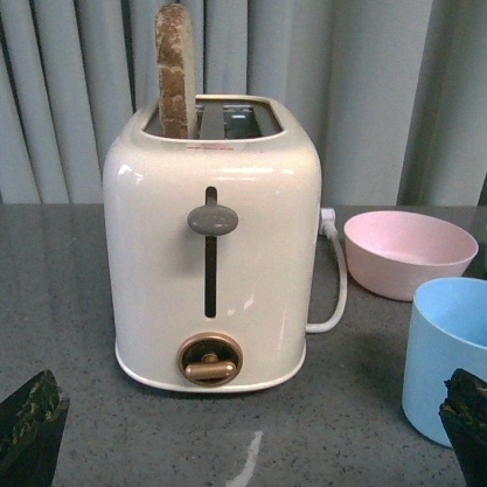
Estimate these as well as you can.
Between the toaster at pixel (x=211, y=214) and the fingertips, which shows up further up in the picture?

the toaster at pixel (x=211, y=214)

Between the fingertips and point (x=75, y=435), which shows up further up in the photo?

the fingertips

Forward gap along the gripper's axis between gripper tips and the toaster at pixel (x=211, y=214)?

128 mm

